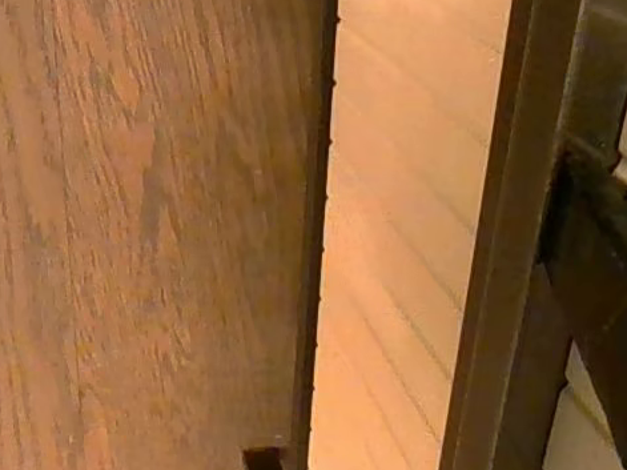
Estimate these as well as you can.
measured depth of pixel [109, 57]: 38.3 centimetres
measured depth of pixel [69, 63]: 37.7 centimetres
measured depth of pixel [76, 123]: 39.2 centimetres
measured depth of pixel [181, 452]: 50.7 centimetres
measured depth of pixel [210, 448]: 51.2 centimetres
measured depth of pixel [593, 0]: 13.5 centimetres
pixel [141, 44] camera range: 38.4 centimetres
